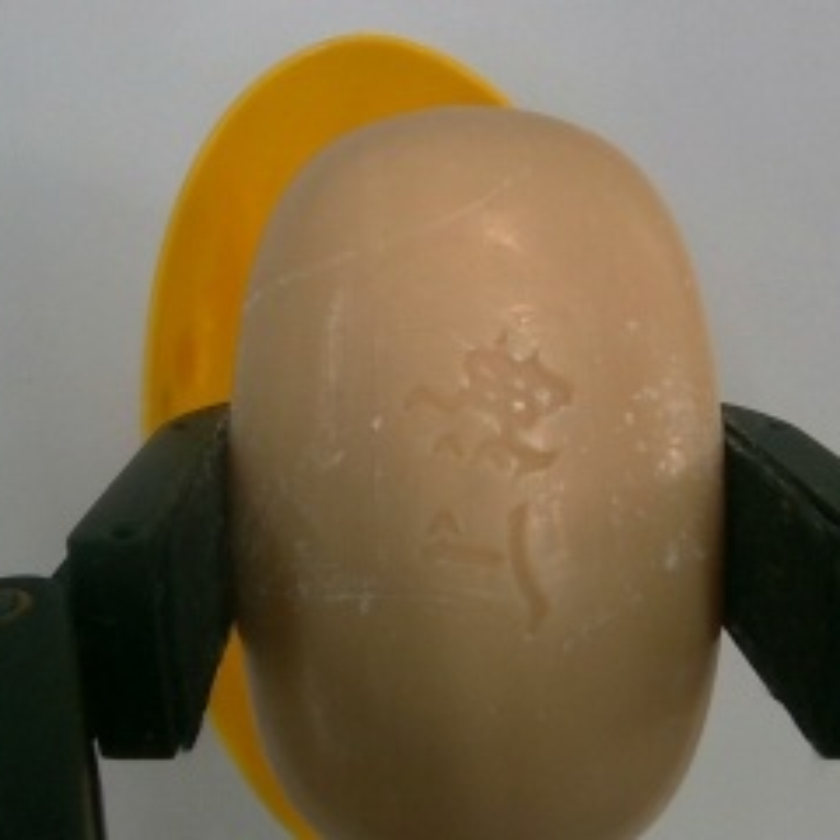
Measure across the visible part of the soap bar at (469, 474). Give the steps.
Physical span ≈ 5.2 cm
Endpoints: (232, 474), (719, 474)
Apparent span = 719 - 232 = 487 px
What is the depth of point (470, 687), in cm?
7.1
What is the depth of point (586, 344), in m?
0.07
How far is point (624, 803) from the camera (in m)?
0.08
